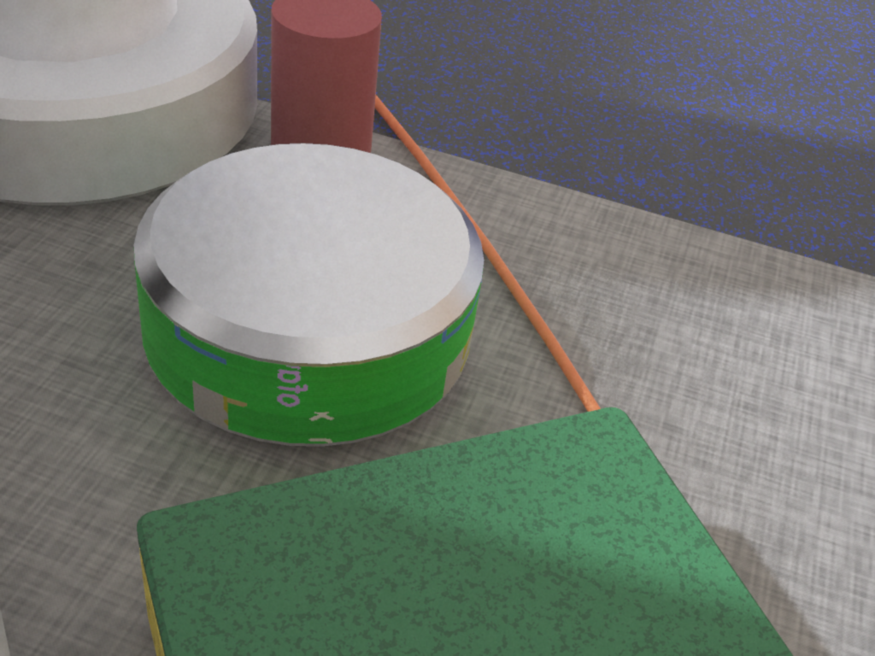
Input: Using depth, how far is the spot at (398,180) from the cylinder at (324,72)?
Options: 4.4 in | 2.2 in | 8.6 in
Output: 2.2 in
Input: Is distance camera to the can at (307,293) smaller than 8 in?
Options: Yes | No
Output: No
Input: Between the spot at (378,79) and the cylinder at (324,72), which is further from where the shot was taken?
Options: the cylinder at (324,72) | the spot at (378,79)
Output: the spot at (378,79)
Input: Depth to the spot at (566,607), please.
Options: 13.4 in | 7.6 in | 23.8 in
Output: 7.6 in
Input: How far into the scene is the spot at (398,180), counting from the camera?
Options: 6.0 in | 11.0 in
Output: 11.0 in
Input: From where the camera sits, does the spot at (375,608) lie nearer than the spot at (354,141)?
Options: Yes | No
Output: Yes
